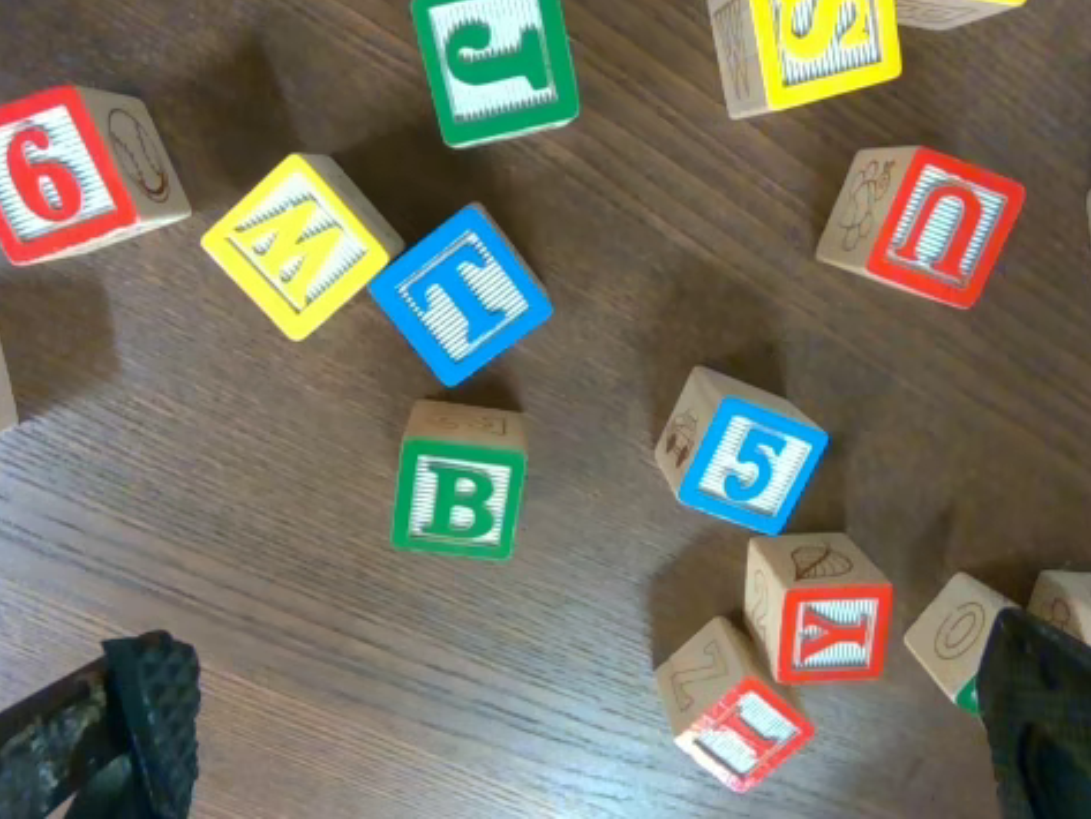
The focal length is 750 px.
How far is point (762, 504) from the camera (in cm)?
18.9
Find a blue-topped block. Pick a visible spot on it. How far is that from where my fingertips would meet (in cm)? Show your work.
Where the fingertips would meet: at (558, 670), depth ≈ 9.5 cm
Blue-topped block: at (460, 296), depth ≈ 16.9 cm
Forward = object depth − fingertip depth = 16.9 − 9.5 = 7.4 cm
Right of the fingertips ≈ -2.3 cm
Down from the fingertips ≈ -5.8 cm
Straight-line distance = √(forward² + right² + down²) = √(7.4² + (-2.3)² + (-5.8)²) = 9.7 cm
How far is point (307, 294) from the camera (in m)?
0.17
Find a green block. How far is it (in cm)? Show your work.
Pixel: (490, 31)
Edge pixels: (428, 74), (568, 43)
Apparent size = √((568 − 428)² + (74 − 43)²) = 143 px
Physical size ≈ 3.0 cm
Distance from the camera = focal length × physical size / apparent size = 750 × 3.0 / 143 = 15.7 cm
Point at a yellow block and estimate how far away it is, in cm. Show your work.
Pixel: (291, 243)
Edge pixels: (254, 190), (353, 294)
Apparent size = √((353 − 254)² + (294 − 190)²) = 144 px
Physical size ≈ 3.0 cm
Distance from the camera = focal length × physical size / apparent size = 750 × 3.0 / 144 = 15.6 cm
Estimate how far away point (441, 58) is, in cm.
15.4
